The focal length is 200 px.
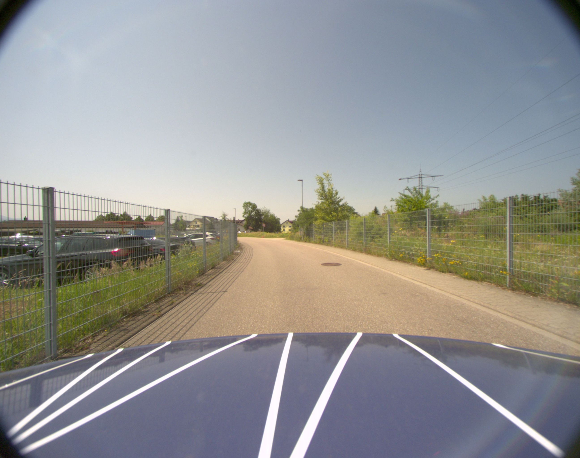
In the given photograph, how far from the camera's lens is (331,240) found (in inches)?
713

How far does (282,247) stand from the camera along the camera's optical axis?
1867 cm

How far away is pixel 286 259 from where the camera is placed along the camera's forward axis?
11504 millimetres

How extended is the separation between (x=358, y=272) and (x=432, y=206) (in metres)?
13.7

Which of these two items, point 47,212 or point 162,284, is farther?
point 162,284

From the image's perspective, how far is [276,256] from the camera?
12659 millimetres

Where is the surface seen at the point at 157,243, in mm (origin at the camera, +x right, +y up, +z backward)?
(-3010, -278, -4575)

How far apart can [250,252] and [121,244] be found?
11.9 meters

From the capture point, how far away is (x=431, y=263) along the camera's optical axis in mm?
6767

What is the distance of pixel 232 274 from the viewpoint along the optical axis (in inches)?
309

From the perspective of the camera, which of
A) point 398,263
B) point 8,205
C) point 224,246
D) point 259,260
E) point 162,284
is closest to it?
point 8,205

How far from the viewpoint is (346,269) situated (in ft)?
27.0

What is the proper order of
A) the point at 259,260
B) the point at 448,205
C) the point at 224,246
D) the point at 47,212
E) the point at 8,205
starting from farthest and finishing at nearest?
the point at 448,205
the point at 259,260
the point at 224,246
the point at 47,212
the point at 8,205

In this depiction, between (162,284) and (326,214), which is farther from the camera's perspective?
(326,214)

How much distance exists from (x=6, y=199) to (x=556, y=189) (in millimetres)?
41336

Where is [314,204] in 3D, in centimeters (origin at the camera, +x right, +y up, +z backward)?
(236, 268, -2065)

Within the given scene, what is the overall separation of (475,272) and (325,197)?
1497cm

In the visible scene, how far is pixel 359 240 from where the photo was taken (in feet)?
47.5

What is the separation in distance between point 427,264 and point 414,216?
1255cm

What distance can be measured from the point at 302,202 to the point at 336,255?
44.4 feet

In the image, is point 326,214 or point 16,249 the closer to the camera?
point 16,249

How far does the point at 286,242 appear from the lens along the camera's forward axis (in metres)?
24.8

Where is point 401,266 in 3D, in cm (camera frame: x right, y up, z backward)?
(454, -142, -835)
